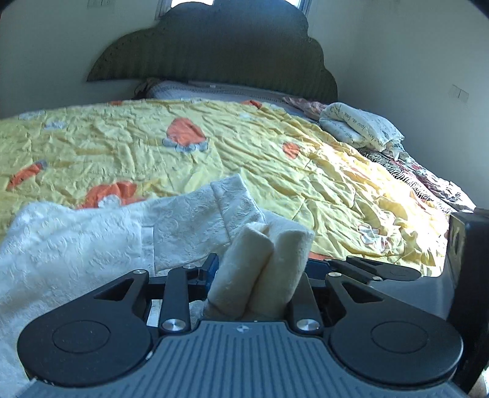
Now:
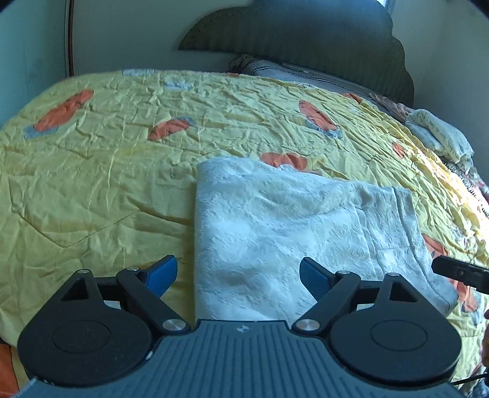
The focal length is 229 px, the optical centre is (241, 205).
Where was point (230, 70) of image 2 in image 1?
[136, 96]
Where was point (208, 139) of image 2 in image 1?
[48, 182]
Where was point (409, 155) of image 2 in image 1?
[307, 153]
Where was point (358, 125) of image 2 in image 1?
[240, 132]
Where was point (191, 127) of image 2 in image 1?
[41, 171]
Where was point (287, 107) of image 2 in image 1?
[154, 128]
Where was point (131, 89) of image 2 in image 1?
[15, 136]
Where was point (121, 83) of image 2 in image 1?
[11, 130]
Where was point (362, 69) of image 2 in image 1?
[277, 75]
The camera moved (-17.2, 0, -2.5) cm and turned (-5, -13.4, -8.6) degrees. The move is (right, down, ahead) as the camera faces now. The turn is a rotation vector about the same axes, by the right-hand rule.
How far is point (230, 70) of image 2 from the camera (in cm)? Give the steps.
Same point in image 1: (136, 96)
Lens distortion: too large to triangulate
Depth ≈ 118.3 cm
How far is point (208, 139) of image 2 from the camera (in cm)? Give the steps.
Same point in image 1: (48, 182)
Lens distortion: too large to triangulate
Depth ≈ 34.2 cm
